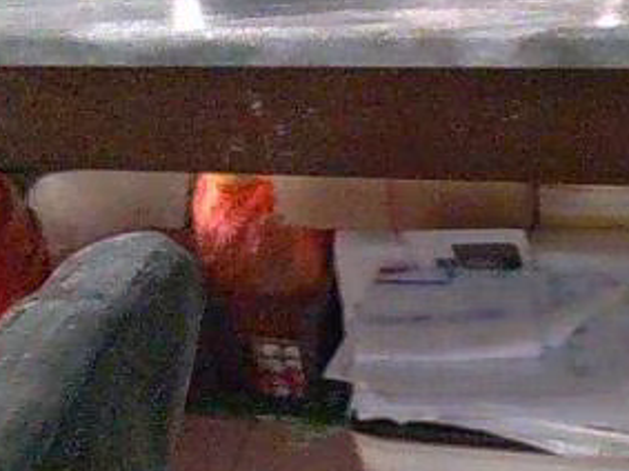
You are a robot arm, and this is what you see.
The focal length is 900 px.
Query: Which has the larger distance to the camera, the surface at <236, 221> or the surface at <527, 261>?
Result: surface at <236, 221>
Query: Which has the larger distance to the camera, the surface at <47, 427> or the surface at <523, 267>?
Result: surface at <523, 267>
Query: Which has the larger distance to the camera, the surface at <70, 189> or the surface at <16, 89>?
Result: surface at <70, 189>
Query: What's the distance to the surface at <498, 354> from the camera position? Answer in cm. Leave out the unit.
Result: 87.1
